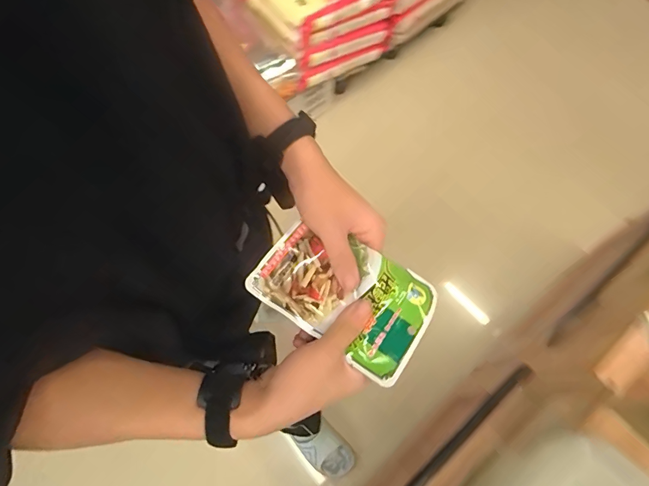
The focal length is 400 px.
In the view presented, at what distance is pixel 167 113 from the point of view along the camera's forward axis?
0.50 metres

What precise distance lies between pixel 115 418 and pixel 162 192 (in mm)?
278

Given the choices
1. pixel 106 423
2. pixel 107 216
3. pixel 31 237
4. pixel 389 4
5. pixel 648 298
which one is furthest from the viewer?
pixel 389 4

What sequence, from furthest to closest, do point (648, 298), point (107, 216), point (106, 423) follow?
point (648, 298) > point (107, 216) > point (106, 423)

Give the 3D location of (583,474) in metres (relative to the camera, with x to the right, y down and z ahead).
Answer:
(0.296, 0.265, 0.461)

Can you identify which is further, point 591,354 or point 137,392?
point 591,354

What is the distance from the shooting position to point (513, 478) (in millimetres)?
474

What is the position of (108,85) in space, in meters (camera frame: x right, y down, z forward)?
(-0.251, -0.183, 0.470)

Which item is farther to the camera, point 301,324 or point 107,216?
point 107,216

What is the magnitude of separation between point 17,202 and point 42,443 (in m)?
0.24

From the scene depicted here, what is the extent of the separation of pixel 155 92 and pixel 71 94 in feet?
0.29

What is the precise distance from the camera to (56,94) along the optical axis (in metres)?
0.45

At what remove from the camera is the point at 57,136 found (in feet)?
1.47

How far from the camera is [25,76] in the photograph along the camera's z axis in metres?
0.43

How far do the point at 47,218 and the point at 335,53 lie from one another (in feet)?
4.47

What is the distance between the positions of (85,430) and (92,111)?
0.35m

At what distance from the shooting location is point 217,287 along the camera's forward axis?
48.5 cm

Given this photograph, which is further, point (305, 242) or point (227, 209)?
point (227, 209)

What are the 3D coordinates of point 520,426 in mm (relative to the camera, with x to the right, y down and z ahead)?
(334, 313, 688)

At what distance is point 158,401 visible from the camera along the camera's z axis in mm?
334

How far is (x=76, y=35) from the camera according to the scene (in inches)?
17.50

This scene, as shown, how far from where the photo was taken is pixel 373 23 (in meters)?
1.55

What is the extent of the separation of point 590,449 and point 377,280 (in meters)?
0.35
